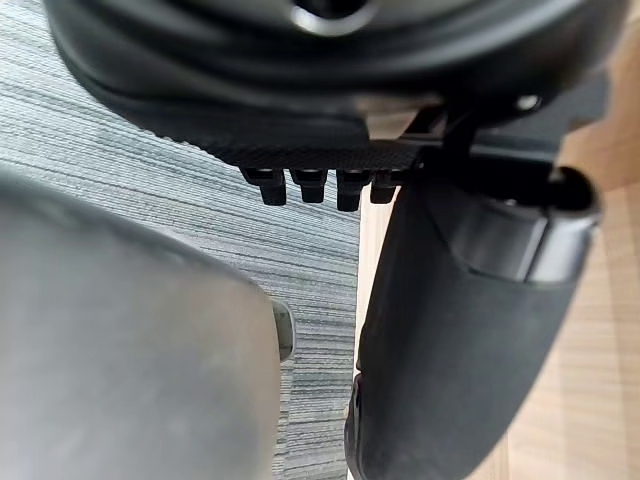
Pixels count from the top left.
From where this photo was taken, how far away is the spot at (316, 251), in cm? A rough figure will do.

55 cm

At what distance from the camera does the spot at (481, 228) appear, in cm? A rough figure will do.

4 cm

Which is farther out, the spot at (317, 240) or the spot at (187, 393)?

the spot at (317, 240)

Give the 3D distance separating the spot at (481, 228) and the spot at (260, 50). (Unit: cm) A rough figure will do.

4 cm

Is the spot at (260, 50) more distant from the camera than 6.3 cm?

no

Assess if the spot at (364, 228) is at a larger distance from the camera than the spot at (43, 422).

yes

